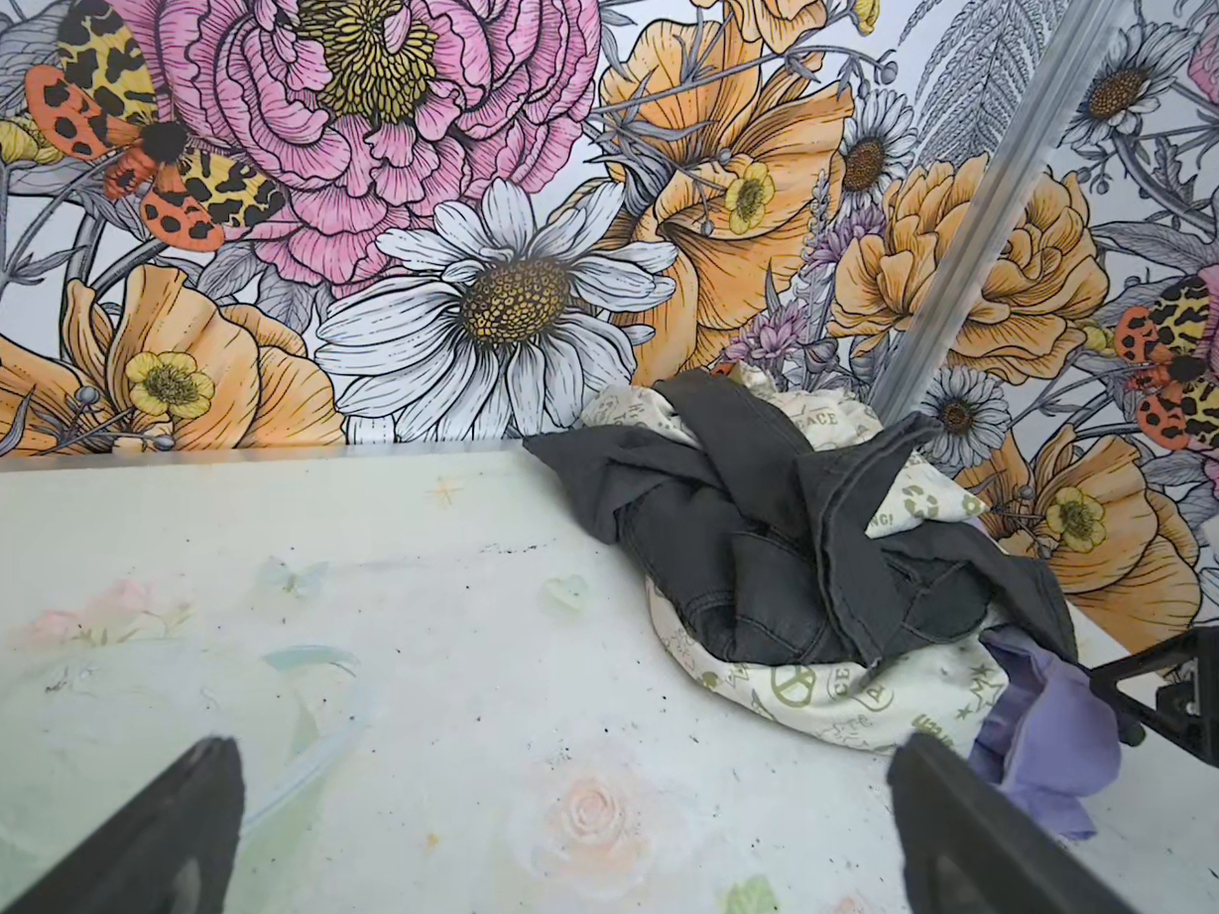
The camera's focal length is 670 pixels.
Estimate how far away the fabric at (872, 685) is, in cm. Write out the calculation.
Real size ≈ 20.5 cm
Edge pixels: (668, 651), (992, 706)
Size in the image = sqrt((992 - 668)^2 + (706 - 651)^2) = 329 px
Depth = focal length * real size / size in the image = 670 * 20.5 / 329 = 41.7 cm
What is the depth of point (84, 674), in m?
0.36
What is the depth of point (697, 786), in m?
0.40
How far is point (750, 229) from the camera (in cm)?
68.4
